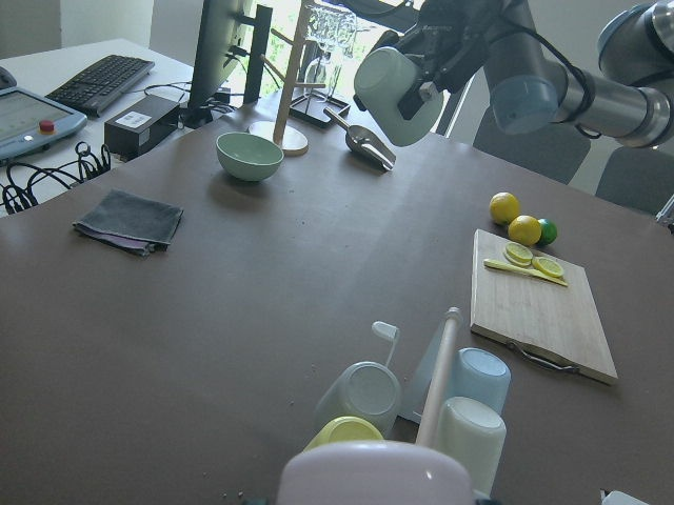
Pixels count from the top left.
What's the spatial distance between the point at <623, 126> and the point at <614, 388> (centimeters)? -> About 41.3 cm.
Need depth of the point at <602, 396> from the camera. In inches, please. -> About 29.8 in.
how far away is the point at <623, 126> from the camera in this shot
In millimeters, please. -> About 628 mm.
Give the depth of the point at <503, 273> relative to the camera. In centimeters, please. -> About 95.5 cm.
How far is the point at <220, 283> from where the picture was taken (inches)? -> About 29.3 in.
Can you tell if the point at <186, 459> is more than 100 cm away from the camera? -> No.
